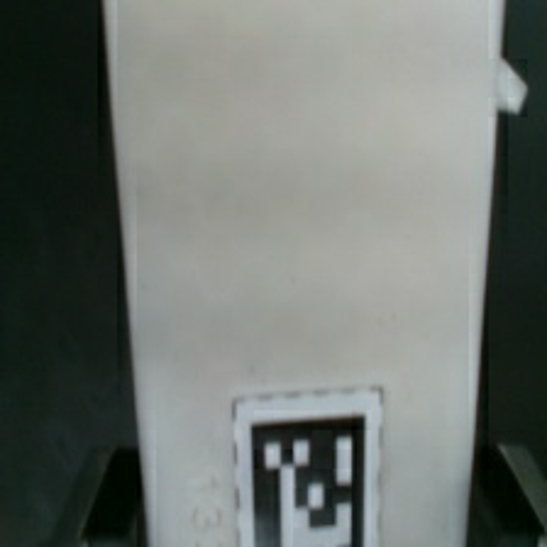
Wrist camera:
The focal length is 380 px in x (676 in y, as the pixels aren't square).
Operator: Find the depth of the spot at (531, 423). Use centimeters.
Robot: 25.6 cm.
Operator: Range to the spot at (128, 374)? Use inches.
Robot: 9.6 in.
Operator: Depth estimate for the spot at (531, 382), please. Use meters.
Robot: 0.251 m.
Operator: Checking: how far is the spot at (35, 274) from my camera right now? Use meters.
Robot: 0.231 m.
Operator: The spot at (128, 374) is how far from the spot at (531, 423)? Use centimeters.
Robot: 26.3 cm.
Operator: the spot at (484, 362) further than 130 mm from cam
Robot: Yes.
